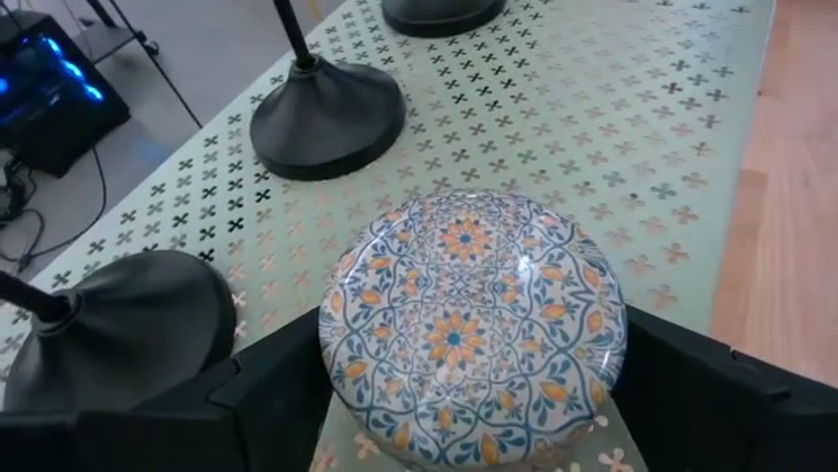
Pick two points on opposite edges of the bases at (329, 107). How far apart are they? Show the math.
Real size ≈ 4.7 cm
Opposite edges: (317, 180), (337, 65)
Apparent size = √((337 - 317)² + (180 - 65)²) = 117 px
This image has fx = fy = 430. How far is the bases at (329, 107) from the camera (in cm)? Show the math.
Distance = focal length × real size / apparent size = 430 × 4.7 / 117 = 17.3 cm
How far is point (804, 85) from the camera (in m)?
0.342
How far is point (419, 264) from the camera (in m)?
0.088
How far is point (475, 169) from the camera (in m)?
0.159
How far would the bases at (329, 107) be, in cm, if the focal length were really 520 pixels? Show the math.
Distance = focal length × real size / apparent size = 520 × 4.7 / 117 = 20.9 cm
